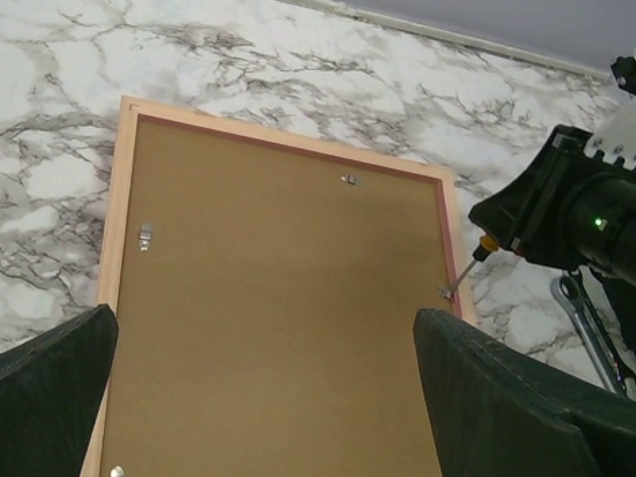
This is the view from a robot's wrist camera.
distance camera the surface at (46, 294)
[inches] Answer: 14.4
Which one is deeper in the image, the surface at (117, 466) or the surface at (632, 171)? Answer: surface at (632, 171)
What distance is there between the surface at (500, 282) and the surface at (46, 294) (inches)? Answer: 16.9
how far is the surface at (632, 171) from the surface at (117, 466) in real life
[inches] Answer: 16.2
